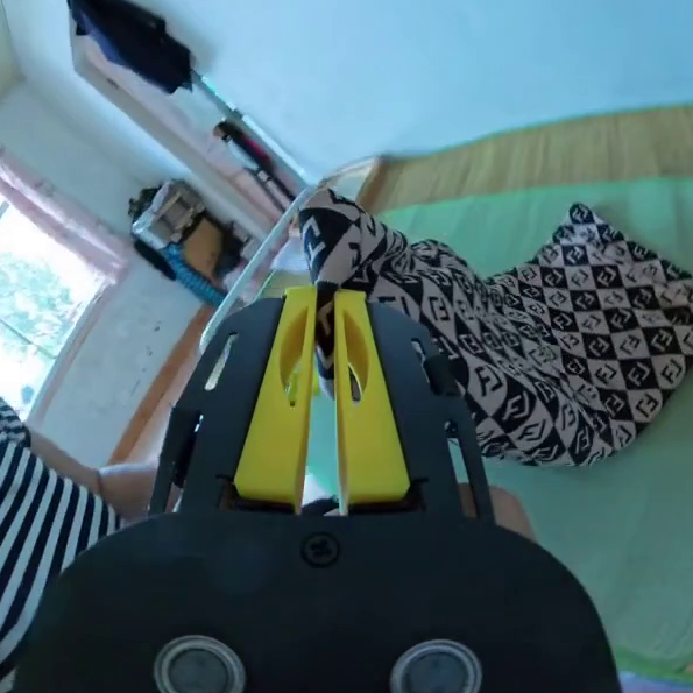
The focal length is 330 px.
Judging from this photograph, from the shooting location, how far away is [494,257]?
670mm

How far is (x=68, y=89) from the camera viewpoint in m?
1.754

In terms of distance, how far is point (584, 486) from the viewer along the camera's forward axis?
1.179 ft

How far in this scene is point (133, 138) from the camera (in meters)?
2.187

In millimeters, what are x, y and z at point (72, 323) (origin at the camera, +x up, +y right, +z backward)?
(176, -3278, -3106)

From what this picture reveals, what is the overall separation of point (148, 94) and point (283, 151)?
4.585ft

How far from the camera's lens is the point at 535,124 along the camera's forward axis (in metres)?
0.763

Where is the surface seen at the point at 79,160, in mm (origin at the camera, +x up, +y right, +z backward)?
(2049, -3072, -2582)

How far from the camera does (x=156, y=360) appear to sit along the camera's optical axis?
372.3cm

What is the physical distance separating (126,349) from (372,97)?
387.0cm

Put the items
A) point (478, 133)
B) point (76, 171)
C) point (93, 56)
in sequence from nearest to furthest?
point (478, 133), point (93, 56), point (76, 171)

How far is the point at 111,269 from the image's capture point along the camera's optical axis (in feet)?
10.222

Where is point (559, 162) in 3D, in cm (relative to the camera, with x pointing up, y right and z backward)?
(43.7, 54.8, -64.4)

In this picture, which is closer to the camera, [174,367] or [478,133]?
[478,133]

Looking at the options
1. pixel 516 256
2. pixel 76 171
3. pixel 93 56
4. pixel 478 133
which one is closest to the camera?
pixel 516 256

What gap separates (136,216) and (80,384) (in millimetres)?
2212

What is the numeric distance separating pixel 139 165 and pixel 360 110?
9.664ft

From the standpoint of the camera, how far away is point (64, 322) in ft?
9.991

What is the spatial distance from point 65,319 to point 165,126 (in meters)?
2.641

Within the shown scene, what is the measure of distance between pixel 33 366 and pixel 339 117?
432.4cm

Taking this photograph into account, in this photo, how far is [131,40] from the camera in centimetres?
89.2

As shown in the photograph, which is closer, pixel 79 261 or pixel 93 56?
pixel 93 56

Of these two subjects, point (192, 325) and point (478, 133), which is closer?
point (478, 133)
